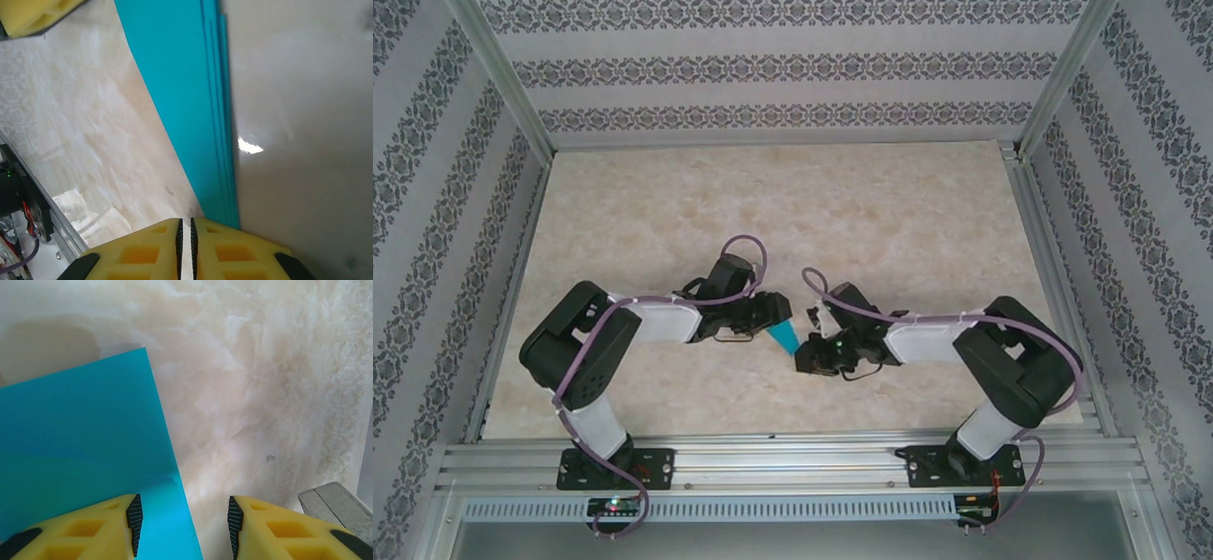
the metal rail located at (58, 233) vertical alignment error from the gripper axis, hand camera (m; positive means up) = -0.161
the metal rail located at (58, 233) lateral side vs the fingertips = left
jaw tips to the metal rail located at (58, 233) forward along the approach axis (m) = 0.145
